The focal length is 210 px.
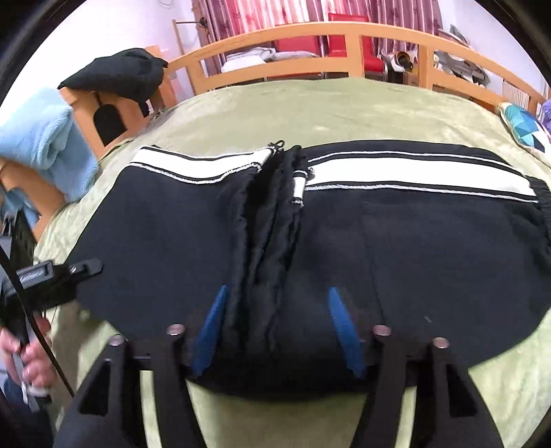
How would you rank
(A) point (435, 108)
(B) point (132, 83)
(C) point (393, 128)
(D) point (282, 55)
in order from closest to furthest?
(C) point (393, 128) < (A) point (435, 108) < (B) point (132, 83) < (D) point (282, 55)

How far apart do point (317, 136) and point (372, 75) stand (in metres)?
1.28

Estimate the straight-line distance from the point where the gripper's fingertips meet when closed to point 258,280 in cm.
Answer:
1.8

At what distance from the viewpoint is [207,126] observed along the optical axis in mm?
485

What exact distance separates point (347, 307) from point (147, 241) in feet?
0.60

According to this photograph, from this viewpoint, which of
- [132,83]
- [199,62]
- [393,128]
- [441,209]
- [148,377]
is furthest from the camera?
[199,62]

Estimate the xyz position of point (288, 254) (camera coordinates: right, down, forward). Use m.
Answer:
(0.006, 0.014, 0.150)

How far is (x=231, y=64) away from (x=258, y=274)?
1863mm

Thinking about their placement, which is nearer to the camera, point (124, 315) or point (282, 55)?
point (124, 315)

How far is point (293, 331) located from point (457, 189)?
0.21 m

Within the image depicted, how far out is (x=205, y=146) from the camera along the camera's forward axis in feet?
1.29

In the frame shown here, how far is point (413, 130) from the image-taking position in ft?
1.05

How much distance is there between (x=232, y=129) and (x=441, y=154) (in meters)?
0.41

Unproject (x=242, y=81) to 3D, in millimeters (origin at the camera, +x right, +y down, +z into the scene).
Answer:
(-155, -626, 697)

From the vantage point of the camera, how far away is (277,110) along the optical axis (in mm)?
455

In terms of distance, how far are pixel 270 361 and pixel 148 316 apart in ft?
0.33

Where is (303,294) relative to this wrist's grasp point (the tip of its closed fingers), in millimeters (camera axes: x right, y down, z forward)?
(14, 1, 0)

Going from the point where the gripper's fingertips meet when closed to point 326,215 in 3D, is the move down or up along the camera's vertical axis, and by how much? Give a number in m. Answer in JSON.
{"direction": "up", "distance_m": 0.052}

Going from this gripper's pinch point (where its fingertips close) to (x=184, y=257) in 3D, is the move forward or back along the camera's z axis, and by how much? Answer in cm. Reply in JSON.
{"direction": "forward", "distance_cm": 3.2}

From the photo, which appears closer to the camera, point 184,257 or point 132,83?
point 184,257

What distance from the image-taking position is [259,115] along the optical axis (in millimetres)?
455

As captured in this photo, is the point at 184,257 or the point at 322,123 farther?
the point at 322,123

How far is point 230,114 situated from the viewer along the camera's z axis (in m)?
0.51

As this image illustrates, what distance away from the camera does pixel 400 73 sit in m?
1.00

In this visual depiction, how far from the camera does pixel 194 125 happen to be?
1.714 feet

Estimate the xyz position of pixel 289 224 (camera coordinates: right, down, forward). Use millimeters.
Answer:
(7, -8, 159)

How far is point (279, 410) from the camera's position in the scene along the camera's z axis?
0.10 m
